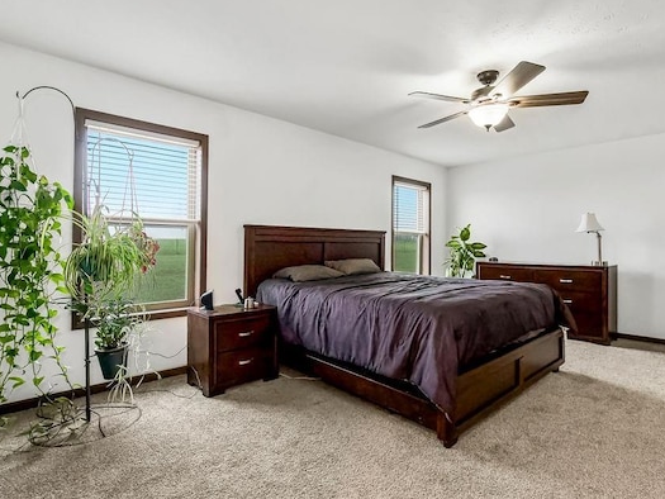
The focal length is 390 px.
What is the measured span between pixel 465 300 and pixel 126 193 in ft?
9.08

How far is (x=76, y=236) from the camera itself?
2.96 meters

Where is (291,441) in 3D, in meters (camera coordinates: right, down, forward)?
(-0.23, 1.11, 2.28)

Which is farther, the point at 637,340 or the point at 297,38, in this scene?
the point at 637,340

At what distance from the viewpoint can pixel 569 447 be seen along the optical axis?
2.20 meters

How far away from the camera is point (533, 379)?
3091 millimetres

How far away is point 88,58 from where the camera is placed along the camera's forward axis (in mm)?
2850

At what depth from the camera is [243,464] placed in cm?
205

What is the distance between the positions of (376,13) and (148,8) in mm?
1310

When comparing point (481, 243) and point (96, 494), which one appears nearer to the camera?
point (96, 494)

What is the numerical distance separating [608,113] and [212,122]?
3.88 meters

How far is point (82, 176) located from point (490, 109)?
3.12 m

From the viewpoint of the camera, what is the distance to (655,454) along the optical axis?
2134 mm

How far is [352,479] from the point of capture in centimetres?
192

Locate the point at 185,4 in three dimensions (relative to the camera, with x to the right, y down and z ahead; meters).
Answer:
(-0.83, -1.39, 2.19)

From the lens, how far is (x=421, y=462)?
2.07 m

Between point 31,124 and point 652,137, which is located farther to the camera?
point 652,137

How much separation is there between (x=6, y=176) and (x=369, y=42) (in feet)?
7.99

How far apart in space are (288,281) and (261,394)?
41.5 inches

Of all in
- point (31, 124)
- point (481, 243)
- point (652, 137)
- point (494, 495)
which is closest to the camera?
point (494, 495)

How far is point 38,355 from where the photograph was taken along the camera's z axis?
242 centimetres

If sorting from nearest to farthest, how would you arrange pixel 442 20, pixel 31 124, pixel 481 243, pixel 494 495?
pixel 494 495 → pixel 442 20 → pixel 31 124 → pixel 481 243

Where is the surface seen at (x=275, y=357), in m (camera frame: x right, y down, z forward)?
(-0.48, 0.90, 3.29)
